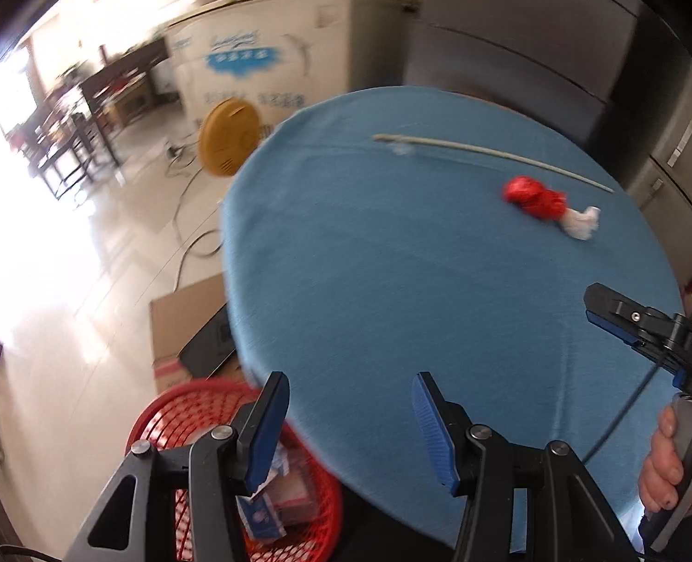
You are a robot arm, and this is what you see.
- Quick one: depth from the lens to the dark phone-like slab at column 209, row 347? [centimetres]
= 37.9
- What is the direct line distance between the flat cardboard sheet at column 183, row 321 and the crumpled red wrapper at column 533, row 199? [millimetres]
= 545
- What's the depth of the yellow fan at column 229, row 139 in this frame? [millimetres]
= 908
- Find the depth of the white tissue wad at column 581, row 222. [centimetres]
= 27.6
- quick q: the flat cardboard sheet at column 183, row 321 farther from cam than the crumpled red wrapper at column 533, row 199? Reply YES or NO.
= YES
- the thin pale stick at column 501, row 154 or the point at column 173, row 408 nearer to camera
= point at column 173, row 408
